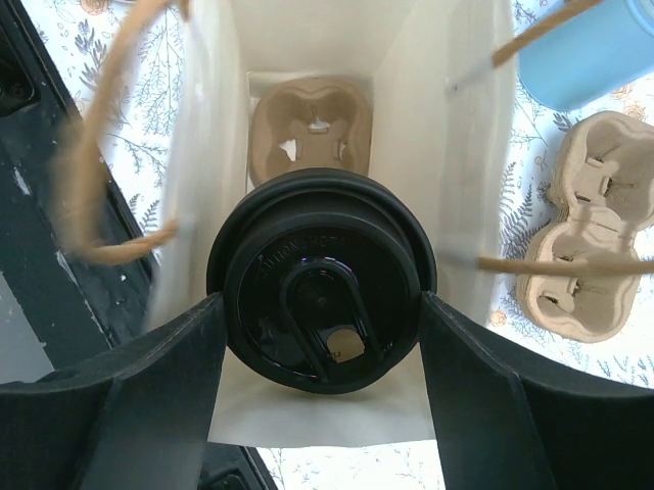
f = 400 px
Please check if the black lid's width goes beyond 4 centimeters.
yep
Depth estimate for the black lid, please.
roughly 13.7 centimeters
